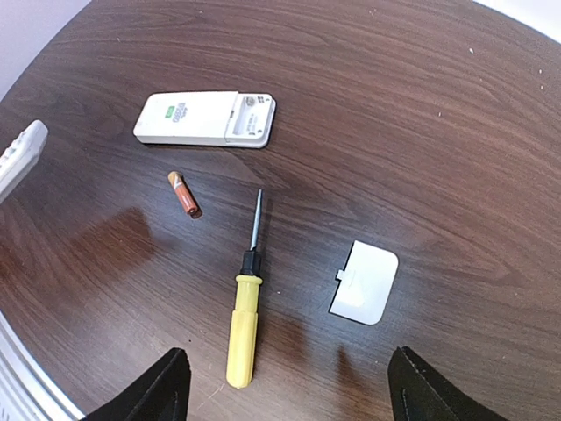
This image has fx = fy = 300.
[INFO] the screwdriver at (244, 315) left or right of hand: Left.
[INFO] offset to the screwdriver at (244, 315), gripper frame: Left: 0.030 m; down: 0.057 m; forward: 0.085 m.
